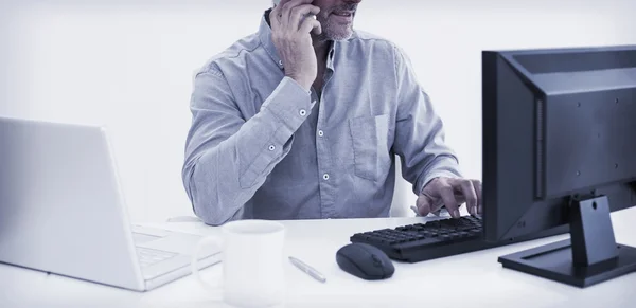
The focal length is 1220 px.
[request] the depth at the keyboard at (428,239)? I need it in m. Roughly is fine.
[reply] 2.13 m
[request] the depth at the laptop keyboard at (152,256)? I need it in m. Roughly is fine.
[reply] 2.07 m
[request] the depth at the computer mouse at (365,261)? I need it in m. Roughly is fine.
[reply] 1.98 m
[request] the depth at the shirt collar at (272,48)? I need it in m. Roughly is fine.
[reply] 2.66 m
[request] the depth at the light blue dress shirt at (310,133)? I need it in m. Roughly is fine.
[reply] 2.64 m
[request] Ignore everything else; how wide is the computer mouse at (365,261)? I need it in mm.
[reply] 55 mm
